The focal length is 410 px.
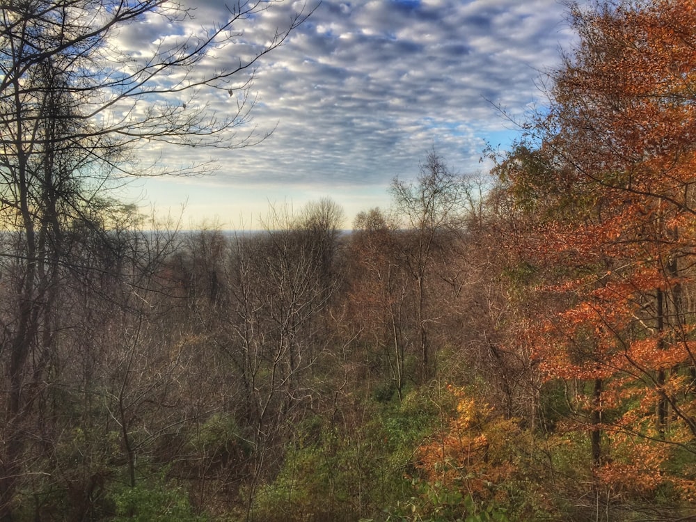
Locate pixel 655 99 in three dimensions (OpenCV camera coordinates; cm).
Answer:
(393, -206, 520)

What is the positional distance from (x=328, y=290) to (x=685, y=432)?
1429cm

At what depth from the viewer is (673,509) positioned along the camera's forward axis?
5.52 meters

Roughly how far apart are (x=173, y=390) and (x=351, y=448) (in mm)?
5200

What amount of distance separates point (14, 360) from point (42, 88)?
5.00 meters

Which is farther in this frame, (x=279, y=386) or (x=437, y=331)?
(x=437, y=331)

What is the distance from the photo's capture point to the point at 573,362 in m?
7.63

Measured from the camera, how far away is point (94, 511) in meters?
7.43

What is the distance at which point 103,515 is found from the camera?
24.5ft

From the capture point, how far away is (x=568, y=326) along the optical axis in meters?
7.10

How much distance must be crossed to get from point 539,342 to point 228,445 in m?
8.83

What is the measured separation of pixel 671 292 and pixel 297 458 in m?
8.39

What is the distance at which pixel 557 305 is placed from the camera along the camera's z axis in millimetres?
8461

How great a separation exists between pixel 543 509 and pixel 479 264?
7998mm

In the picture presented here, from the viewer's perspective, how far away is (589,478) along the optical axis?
23.4 ft

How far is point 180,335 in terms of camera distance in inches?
502

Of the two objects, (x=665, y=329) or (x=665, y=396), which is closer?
(x=665, y=396)

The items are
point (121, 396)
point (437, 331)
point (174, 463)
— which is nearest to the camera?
point (121, 396)

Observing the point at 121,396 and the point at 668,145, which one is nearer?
the point at 668,145

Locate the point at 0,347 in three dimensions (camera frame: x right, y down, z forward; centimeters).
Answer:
(-466, 116, 546)

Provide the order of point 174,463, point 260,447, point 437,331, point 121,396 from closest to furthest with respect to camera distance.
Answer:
1. point 260,447
2. point 121,396
3. point 174,463
4. point 437,331

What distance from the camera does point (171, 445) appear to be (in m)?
10.0

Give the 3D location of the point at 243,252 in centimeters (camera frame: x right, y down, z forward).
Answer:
(-245, -19, 953)
